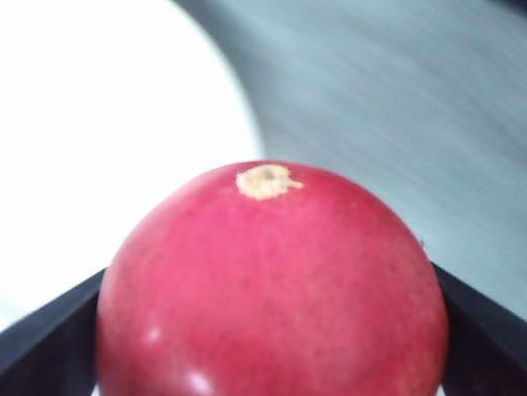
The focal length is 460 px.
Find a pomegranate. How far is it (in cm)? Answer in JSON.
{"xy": [271, 291], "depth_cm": 7.2}
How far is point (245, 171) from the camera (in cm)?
9.4
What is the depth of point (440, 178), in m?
0.211
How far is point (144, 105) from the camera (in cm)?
23.2
